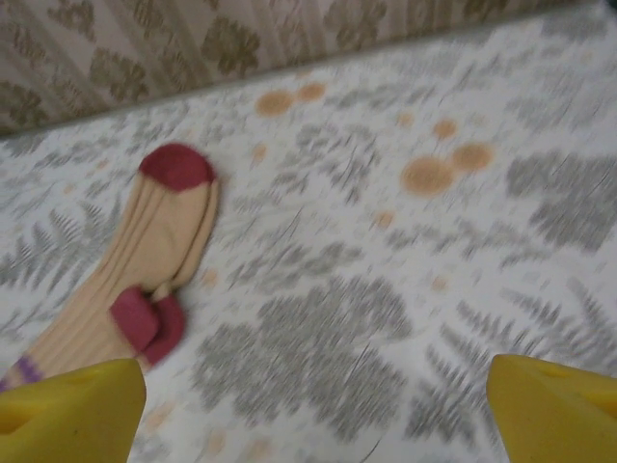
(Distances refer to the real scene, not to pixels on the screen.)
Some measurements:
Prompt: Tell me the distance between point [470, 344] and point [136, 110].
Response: 0.428 m

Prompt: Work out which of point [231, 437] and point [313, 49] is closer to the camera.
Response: point [231, 437]

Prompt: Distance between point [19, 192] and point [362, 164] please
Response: 0.369 m

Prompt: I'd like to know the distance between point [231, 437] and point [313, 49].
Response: 0.393 m

